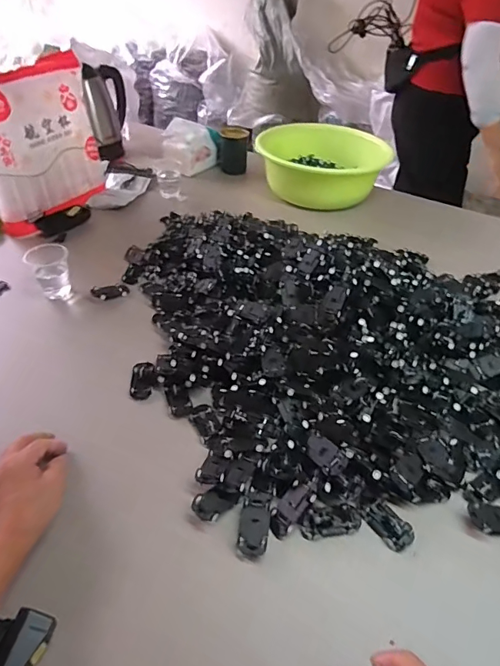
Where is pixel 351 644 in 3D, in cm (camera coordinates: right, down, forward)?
(9.4, 28.7, 41.0)

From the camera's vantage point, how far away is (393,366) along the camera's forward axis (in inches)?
22.84

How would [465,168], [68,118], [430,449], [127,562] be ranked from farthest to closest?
[465,168]
[68,118]
[430,449]
[127,562]

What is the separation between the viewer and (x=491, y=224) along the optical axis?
121.2 cm

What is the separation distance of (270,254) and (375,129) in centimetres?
180.4

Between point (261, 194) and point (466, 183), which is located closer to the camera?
point (261, 194)

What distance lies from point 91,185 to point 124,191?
0.073m

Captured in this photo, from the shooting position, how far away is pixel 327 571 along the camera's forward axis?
0.453 meters

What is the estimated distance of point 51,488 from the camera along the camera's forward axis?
0.457m

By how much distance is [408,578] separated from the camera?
45.4cm

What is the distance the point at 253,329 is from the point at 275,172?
21.55 inches

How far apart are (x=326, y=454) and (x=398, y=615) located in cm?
16.5

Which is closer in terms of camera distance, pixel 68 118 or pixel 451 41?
pixel 68 118

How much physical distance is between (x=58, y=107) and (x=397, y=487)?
0.917 meters

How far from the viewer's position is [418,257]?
89.7cm

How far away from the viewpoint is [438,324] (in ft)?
2.305

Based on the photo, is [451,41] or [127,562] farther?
[451,41]

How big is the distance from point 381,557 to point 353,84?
8.313 feet

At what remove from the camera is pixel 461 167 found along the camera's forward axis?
1.524 metres

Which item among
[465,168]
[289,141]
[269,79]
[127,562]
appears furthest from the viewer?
[269,79]

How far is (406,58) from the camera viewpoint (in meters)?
1.390

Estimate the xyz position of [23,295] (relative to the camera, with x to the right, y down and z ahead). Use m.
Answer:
(-0.391, -0.065, 0.769)

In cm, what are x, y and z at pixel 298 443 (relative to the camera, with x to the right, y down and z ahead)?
(5.8, 13.0, 52.6)
